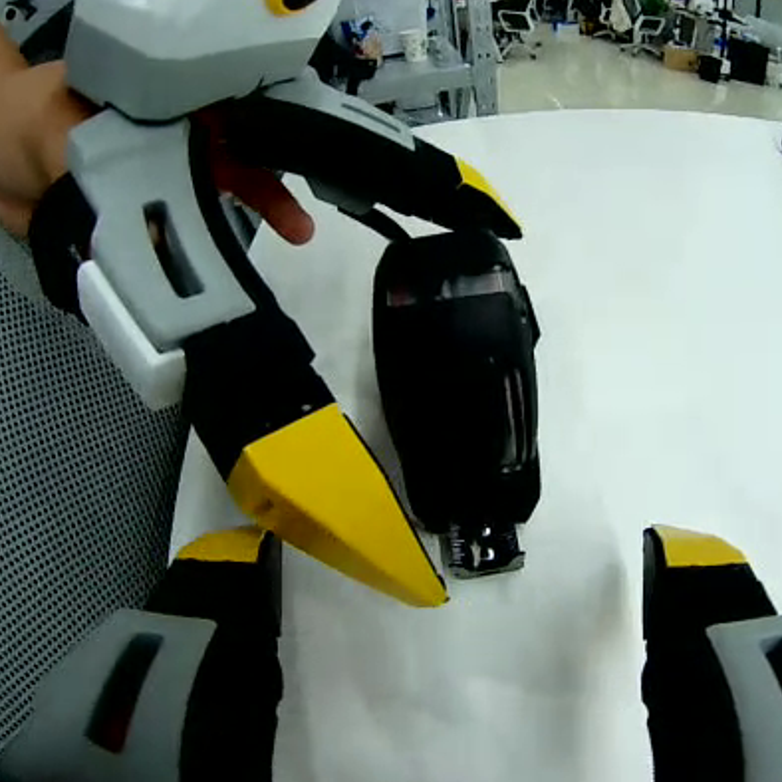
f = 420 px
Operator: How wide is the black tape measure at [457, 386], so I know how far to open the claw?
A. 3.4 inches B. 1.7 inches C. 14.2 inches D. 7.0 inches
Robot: B
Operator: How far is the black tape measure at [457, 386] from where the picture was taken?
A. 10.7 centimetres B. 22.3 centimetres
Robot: A
